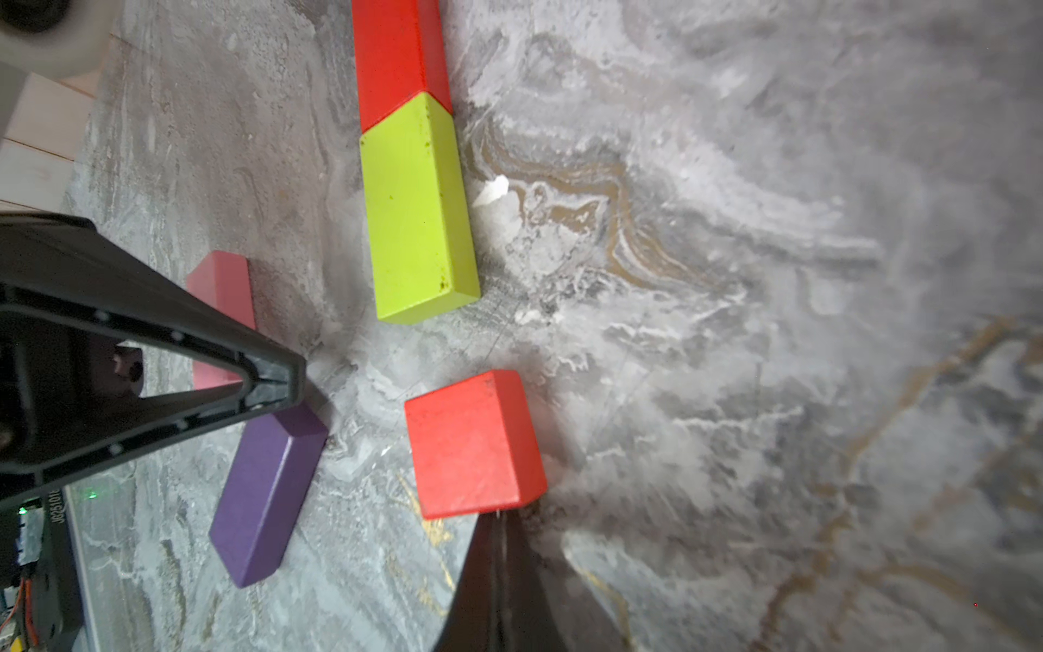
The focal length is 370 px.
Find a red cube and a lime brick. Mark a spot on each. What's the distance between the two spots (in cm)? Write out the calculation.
Red cube: pixel (473, 446), depth: about 8.7 cm
Lime brick: pixel (420, 214), depth: about 10.5 cm
Difference in the image plane: about 5.9 cm
Depth difference = 10.5 - 8.7 = 1.8 cm
Total distance = sqrt(difference in the image plane^2 + depth difference^2) = sqrt(5.9^2 + 1.8^2) = 6.2 cm
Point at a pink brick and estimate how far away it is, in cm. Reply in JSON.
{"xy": [221, 293], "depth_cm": 16.2}
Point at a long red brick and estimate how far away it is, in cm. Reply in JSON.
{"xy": [398, 50], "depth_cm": 11.6}
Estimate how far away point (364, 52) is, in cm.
12.4
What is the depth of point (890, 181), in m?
0.068
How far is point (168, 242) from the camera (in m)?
0.230
